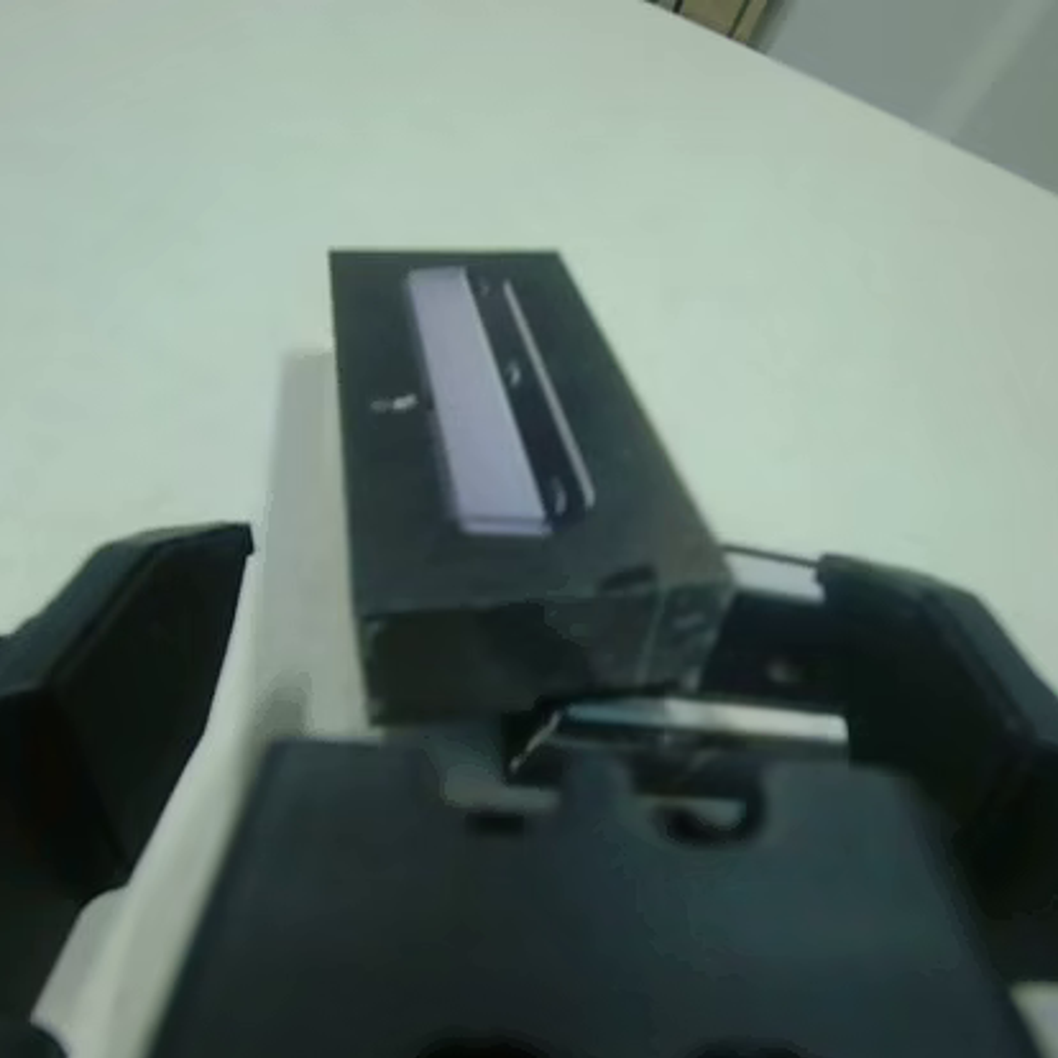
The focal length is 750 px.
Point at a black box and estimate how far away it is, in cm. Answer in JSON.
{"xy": [535, 555], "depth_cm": 10.7}
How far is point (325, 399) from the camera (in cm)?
17.2
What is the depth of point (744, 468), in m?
0.217
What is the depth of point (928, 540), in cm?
23.1
